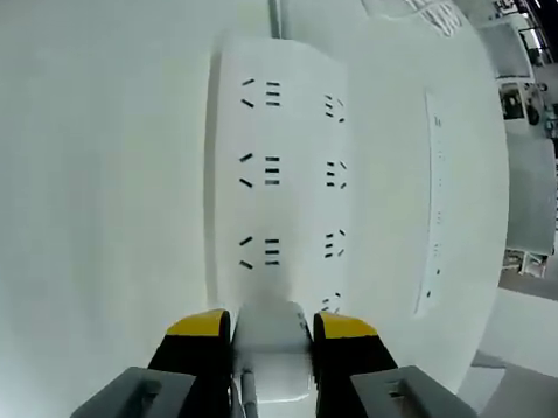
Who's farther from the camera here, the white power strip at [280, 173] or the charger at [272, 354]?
the white power strip
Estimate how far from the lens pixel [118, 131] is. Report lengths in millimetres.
123 millimetres
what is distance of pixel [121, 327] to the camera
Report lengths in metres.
0.130 metres
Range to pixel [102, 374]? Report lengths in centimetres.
12.0 centimetres
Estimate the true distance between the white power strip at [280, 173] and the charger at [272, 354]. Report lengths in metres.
0.092 metres
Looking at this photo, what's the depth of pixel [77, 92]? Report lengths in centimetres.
10.6 centimetres
